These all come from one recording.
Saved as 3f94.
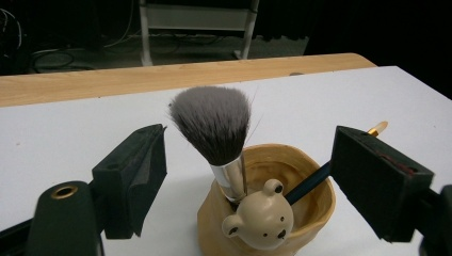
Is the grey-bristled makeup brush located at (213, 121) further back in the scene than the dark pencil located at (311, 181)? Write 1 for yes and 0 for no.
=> 0
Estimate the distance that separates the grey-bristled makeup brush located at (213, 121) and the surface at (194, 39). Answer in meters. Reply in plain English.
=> Roughly 2.127 m in a straight line.
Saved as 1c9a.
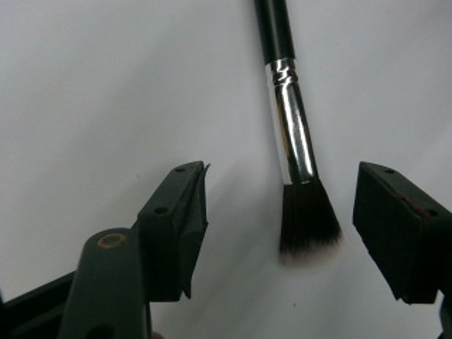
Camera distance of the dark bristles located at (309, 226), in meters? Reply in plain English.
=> About 0.111 m from the camera.
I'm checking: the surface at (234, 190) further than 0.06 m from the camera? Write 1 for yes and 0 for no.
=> 1
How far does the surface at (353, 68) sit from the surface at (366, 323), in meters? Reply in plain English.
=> I get 0.110 m.
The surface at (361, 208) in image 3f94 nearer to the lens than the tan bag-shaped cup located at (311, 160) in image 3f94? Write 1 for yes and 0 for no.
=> 1
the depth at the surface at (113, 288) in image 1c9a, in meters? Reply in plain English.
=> Around 0.054 m.
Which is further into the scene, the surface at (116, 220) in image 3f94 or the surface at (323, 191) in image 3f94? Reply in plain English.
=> The surface at (323, 191) in image 3f94 is farther.
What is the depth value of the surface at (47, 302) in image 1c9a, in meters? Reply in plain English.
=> That's 0.064 m.
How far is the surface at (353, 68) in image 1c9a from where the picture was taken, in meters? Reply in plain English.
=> It's 0.122 m away.
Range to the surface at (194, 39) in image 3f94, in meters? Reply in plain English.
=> 2.028 m or so.
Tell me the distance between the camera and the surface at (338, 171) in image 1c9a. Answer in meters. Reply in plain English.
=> Estimated at 0.125 m.
